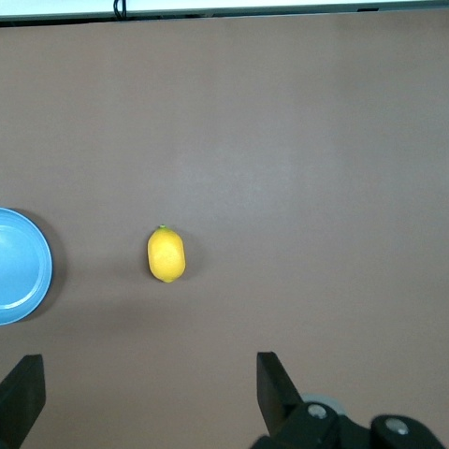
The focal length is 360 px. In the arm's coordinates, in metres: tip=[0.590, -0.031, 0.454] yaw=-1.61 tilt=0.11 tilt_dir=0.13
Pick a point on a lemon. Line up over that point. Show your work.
Lemon: at (166, 245)
Where the gripper would land: (170, 262)
Offset right in the image ≈ -0.007 m
Offset up in the image ≈ 0.027 m
Image right, in the arm's axes = (cos(yaw), sin(yaw)) = (cos(-1.61), sin(-1.61)) = (-0.039, -0.999)
Image up, in the arm's axes = (-sin(yaw), cos(yaw)) = (0.999, -0.039)
Move = offset right × image right + offset up × image up = -0.007 × (-0.039, -0.999) + 0.027 × (0.999, -0.039) = (0.027, 0.006) m
Target = tip + move = (0.590, -0.031) + (0.027, 0.006) = (0.617, -0.025) m
Length of the move = √(0.027² + 0.006²) = 0.028 m
Lined up before the move (within 0.02 m)? 0.028 ≥ 0.02, so no
